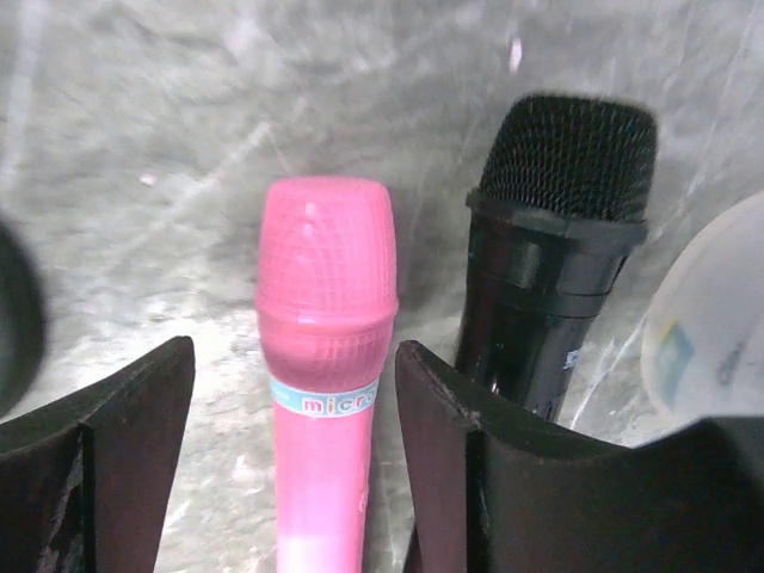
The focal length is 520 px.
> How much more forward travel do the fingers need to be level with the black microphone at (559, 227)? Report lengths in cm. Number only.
1.4
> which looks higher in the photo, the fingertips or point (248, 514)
the fingertips
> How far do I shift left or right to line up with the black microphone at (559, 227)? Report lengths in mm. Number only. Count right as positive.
68
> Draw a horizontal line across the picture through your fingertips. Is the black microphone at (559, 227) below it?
no
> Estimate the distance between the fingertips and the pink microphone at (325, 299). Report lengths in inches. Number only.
0.7
